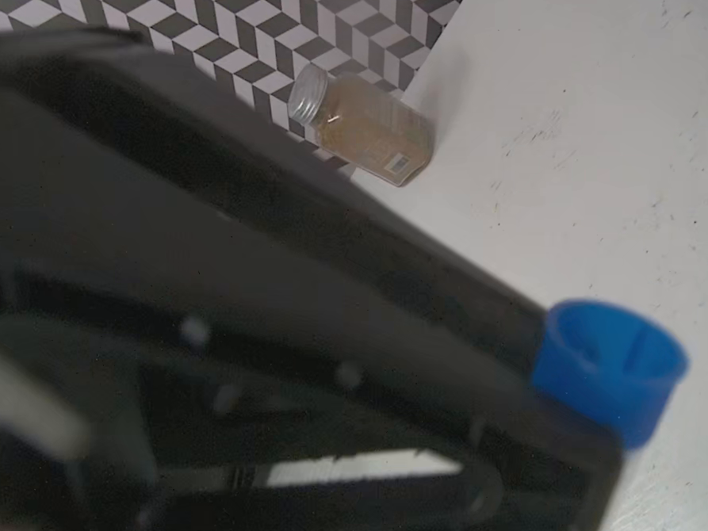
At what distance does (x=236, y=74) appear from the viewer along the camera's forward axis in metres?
0.552

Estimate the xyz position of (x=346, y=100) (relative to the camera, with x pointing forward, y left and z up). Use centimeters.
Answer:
(40.9, 0.3, 11.7)

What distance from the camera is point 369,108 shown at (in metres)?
0.419

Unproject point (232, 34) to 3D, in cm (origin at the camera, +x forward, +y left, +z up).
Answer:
(52.6, 11.5, 20.9)

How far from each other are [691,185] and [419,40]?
1.208 feet

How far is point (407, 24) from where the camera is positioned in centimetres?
54.2

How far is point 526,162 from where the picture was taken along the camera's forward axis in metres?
0.348

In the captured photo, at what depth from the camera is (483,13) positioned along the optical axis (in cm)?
44.6

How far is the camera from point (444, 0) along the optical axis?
0.531 meters

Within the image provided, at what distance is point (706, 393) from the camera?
0.212 m

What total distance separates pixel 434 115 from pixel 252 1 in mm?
205

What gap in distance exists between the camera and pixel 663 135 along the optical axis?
10.58 inches

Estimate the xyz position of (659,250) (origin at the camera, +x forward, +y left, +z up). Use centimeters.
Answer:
(25.0, -14.9, 0.7)

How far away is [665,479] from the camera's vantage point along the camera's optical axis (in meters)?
0.215

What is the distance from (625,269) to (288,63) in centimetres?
40.4
